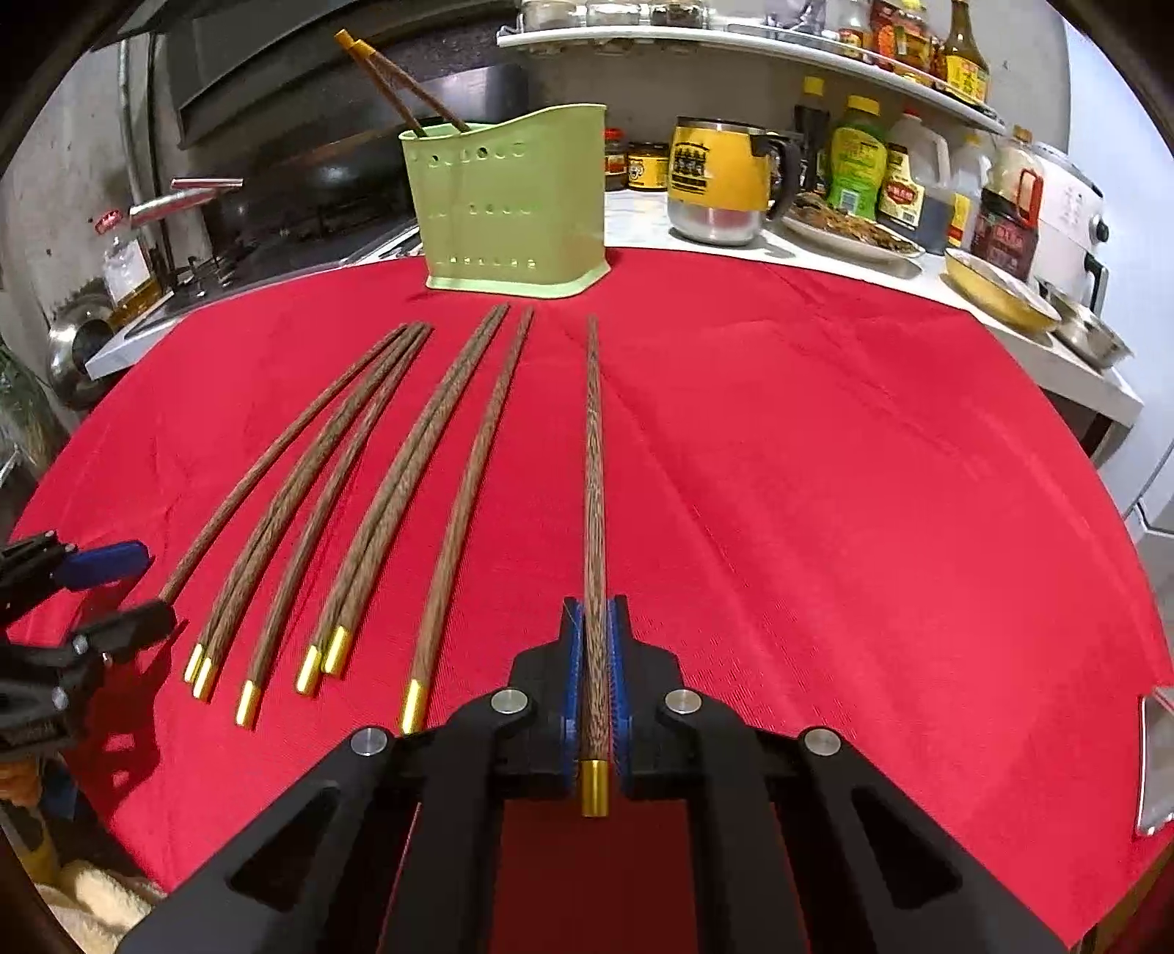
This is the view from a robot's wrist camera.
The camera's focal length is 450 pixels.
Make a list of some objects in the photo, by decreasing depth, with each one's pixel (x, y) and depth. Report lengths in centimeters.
- small glass jar: [615, 149], 55.6 cm
- white plate: [854, 249], 37.5 cm
- yellow mug: [726, 179], 32.2 cm
- light green plastic basket: [513, 207], 24.5 cm

